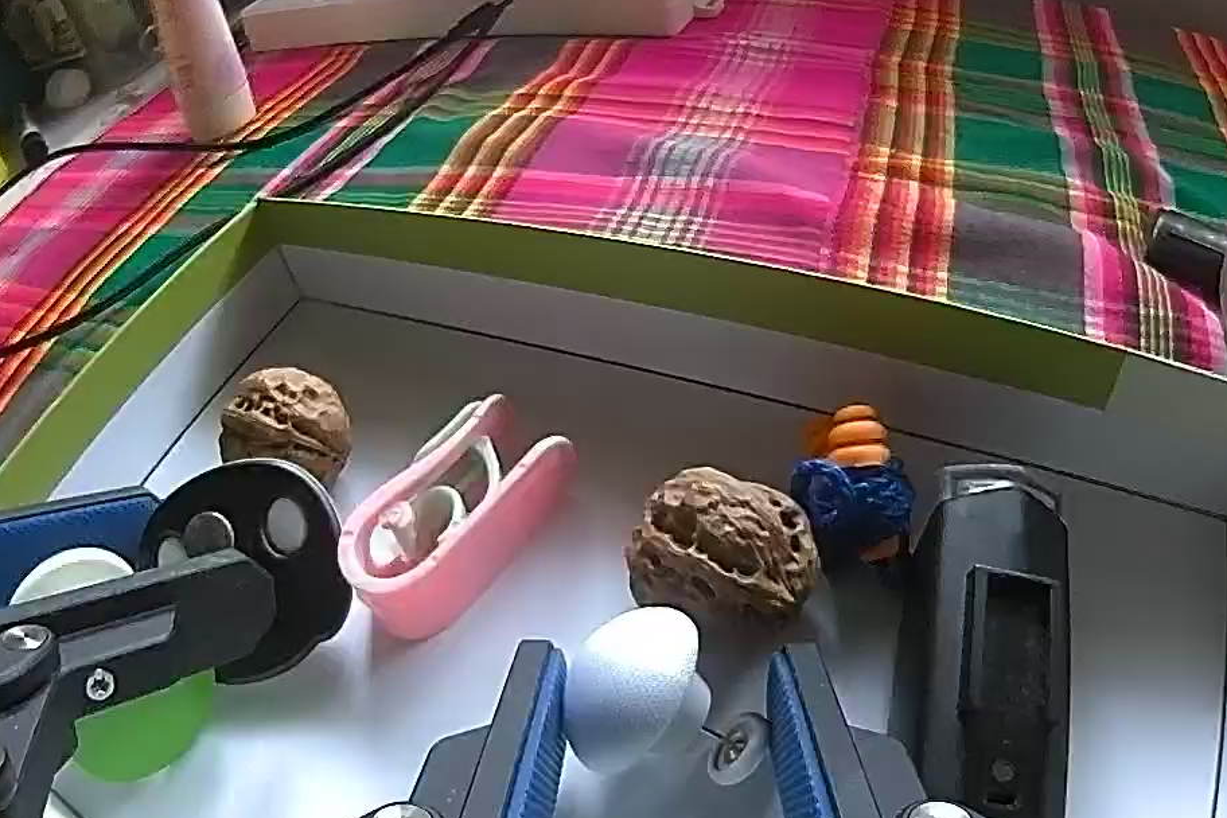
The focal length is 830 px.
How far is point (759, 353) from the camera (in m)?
0.16
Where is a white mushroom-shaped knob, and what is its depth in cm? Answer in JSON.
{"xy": [633, 688], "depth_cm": 10.9}
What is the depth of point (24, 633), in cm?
8.8
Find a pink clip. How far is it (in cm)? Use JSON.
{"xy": [451, 533], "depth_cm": 14.0}
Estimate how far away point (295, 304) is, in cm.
21.1
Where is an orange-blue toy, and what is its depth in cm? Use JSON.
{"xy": [854, 479], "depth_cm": 13.2}
